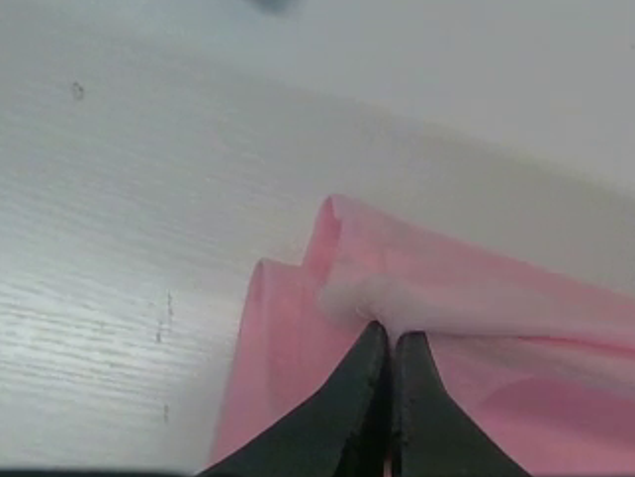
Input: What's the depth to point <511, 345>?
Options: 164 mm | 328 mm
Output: 328 mm
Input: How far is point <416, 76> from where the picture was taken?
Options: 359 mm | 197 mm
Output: 359 mm
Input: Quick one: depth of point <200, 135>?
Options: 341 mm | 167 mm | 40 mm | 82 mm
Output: 341 mm
